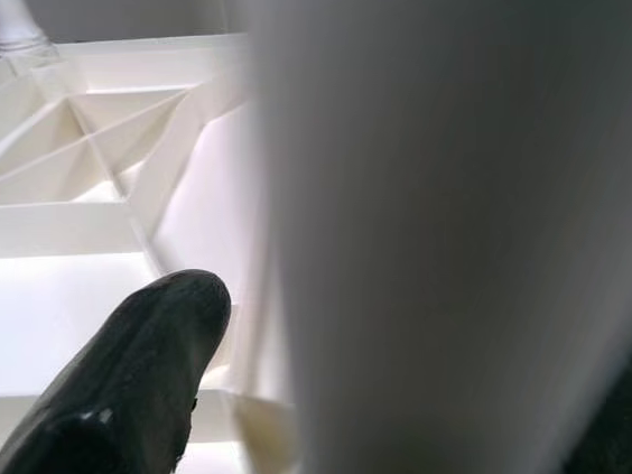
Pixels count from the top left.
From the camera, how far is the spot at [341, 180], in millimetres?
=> That's 65 millimetres.
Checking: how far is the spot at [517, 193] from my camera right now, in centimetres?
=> 5.7 centimetres from the camera.
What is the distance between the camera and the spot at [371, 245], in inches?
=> Roughly 2.6 inches from the viewpoint.
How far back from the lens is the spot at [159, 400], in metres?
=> The depth is 0.065 metres.
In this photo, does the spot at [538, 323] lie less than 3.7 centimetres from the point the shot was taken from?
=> no
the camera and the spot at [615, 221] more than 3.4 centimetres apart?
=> yes
